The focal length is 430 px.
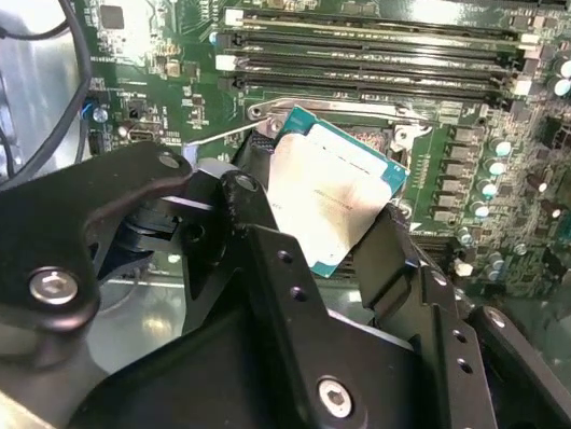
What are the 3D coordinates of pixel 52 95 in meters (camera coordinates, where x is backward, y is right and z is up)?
(-0.251, -0.138, 0.070)

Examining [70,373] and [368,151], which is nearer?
[70,373]

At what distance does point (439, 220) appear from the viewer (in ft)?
0.881

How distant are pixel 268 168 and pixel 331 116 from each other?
0.362 ft

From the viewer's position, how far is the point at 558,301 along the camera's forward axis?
28.3 cm

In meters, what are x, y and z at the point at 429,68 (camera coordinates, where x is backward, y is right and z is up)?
(-0.223, 0.076, 0.077)

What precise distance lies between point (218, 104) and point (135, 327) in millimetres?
141

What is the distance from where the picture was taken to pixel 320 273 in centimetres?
16.5

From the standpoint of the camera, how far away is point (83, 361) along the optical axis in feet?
0.218

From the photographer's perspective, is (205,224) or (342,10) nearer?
(205,224)

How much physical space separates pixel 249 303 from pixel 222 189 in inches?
1.56

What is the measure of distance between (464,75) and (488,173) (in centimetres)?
6.2

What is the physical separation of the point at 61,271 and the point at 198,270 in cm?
4.7

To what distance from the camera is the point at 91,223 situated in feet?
0.260

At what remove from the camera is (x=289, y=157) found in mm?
141

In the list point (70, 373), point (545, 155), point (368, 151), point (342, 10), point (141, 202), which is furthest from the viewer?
point (545, 155)

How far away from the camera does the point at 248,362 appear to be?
7.2cm

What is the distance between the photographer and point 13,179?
0.624 ft

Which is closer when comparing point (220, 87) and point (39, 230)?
point (39, 230)

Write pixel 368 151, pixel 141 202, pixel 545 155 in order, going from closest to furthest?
pixel 141 202 < pixel 368 151 < pixel 545 155

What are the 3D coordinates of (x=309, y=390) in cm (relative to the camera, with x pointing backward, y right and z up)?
(-6.3, 0.4, -2.6)

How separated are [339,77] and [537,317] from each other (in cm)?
20.7

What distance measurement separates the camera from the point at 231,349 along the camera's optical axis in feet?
0.239
